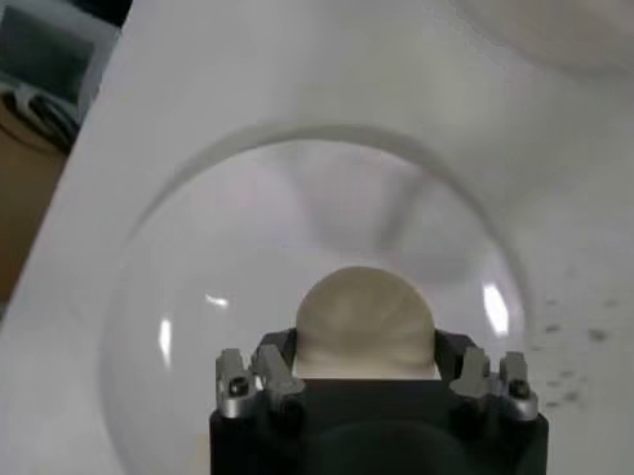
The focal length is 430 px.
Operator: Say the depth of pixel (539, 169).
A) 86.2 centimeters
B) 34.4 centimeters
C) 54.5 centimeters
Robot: B) 34.4 centimeters
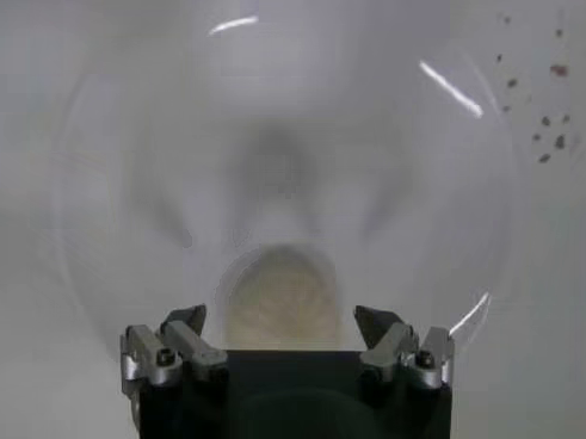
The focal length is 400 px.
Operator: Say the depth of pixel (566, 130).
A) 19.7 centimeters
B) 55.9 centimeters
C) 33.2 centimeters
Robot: C) 33.2 centimeters
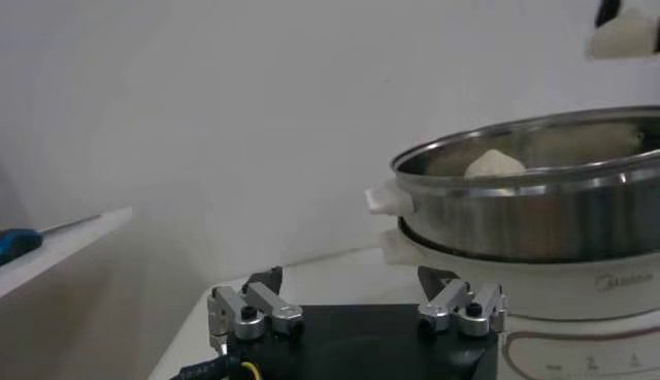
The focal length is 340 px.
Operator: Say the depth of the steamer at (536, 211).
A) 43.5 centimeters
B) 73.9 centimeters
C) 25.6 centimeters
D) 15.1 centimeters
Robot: C) 25.6 centimeters
